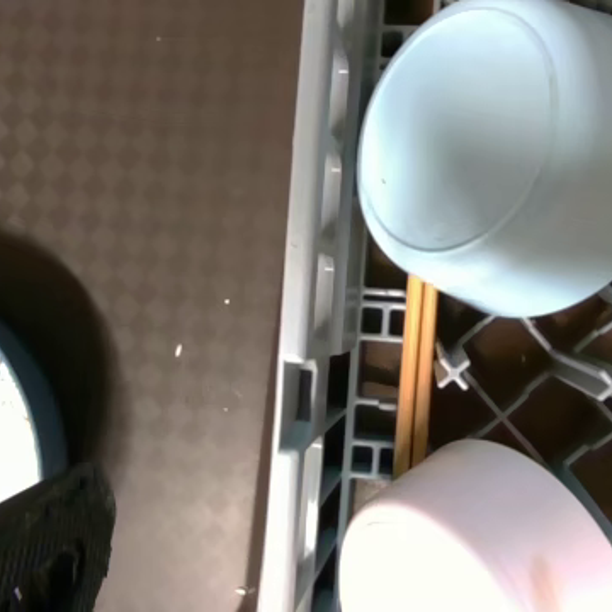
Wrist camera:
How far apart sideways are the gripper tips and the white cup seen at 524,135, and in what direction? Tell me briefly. I'd say 0.044 m to the right.
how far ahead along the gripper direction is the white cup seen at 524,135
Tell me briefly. 0.098 m forward.
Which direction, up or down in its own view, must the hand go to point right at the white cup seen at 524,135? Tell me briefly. Should be up.
